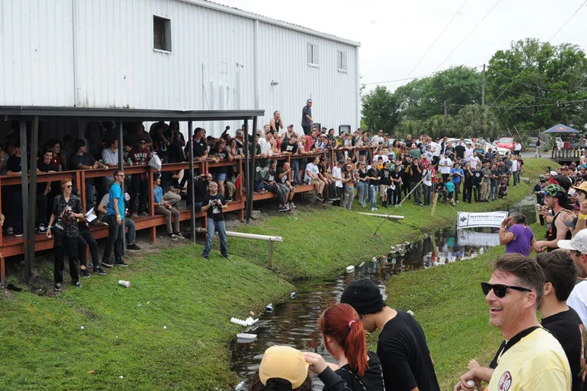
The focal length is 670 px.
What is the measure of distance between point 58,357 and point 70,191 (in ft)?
12.9

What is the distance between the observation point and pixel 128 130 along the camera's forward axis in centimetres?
1789

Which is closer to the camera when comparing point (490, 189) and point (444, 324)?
point (444, 324)

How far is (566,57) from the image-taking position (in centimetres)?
7650

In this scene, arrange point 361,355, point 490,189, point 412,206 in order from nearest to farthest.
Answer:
1. point 361,355
2. point 412,206
3. point 490,189

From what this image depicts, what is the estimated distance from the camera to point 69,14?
18.1m

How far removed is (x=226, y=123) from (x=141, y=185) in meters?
7.70

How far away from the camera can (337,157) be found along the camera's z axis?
2792 centimetres

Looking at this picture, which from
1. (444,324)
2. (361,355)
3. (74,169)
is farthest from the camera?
(74,169)

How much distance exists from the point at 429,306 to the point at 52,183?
8872mm

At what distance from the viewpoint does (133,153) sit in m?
16.8

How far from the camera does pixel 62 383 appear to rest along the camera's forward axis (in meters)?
9.80

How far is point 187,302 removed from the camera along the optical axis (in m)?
14.2

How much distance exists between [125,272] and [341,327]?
1124 cm

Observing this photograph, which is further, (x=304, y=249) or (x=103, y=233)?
(x=304, y=249)

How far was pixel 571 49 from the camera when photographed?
254 ft

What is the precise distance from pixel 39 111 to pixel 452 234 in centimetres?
1865

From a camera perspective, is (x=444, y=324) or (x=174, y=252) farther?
(x=174, y=252)

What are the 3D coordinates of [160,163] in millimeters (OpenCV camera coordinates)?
(-3378, -823, 17078)

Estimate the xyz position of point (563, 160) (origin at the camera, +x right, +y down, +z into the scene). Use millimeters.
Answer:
(21614, -2835, 53781)

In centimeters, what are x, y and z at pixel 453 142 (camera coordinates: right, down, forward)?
(1072, -354, 4494)

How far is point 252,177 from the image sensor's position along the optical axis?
67.6 feet

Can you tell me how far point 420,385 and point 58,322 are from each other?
27.8 ft
